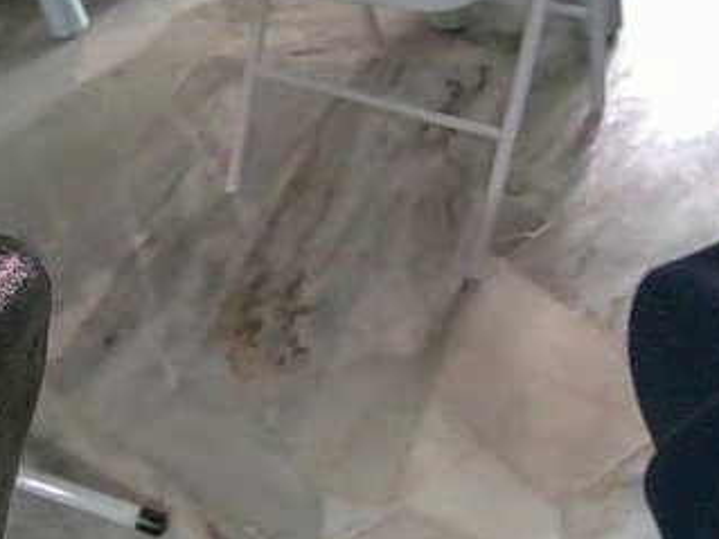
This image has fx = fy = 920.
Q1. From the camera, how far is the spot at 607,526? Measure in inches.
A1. 36.6 inches

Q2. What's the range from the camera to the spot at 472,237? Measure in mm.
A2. 1228 millimetres

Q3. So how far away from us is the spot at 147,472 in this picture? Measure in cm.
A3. 102.2 centimetres

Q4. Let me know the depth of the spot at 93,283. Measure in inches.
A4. 49.2 inches

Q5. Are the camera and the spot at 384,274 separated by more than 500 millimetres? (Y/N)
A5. Y

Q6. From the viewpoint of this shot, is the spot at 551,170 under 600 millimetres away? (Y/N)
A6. N

